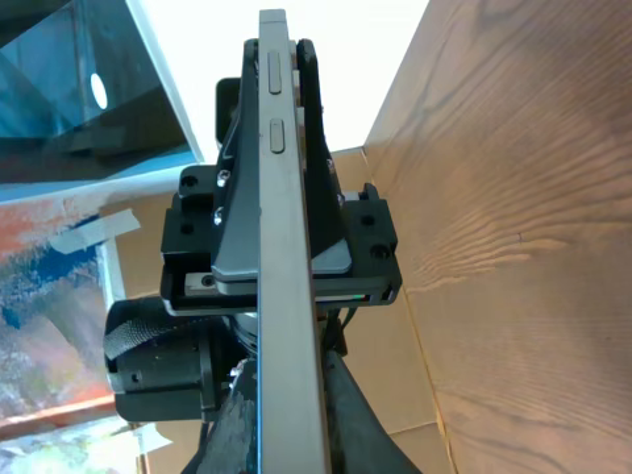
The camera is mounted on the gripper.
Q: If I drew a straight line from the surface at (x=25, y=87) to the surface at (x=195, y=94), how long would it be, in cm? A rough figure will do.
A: 26 cm
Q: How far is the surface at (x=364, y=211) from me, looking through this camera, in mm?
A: 192 mm
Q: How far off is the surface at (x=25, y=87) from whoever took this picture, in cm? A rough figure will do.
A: 61 cm
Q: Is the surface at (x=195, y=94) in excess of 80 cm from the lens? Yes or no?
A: no
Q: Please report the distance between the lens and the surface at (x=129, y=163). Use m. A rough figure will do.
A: 0.90 m
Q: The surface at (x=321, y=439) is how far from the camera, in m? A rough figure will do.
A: 0.06 m
